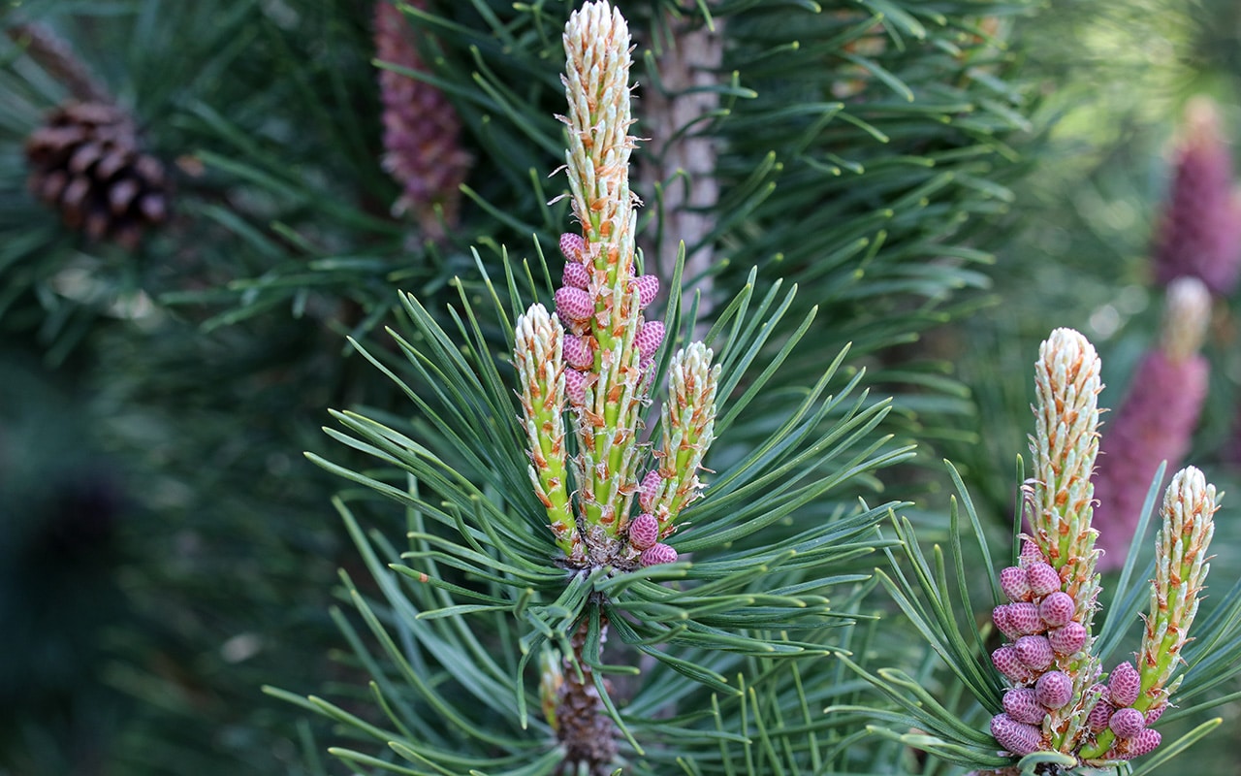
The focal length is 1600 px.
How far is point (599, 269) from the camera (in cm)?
31.7
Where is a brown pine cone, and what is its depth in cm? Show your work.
Pixel: (97, 173)
Opposite edges: (47, 116), (146, 225)
Apparent span = sqrt((146 - 47)^2 + (225 - 116)^2) = 147 px
Actual span: about 4.2 cm
Depth = focal length * actual span / apparent span = 1600 * 4.2 / 147 = 45.7 cm
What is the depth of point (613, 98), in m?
0.311
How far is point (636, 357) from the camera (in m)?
0.324
